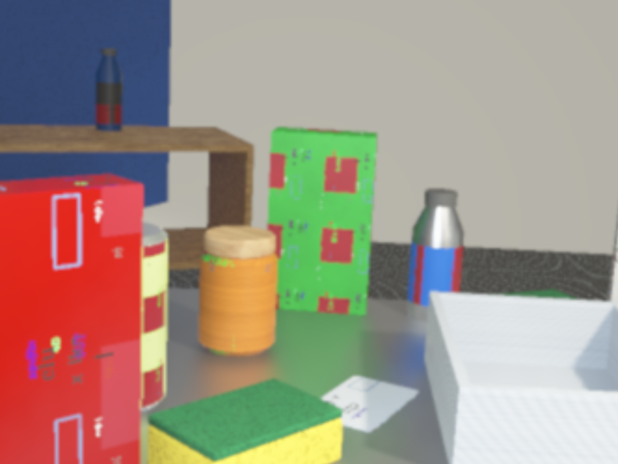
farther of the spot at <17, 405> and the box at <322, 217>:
The box at <322, 217>
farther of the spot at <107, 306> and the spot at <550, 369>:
The spot at <550, 369>
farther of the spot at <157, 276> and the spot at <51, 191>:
The spot at <157, 276>
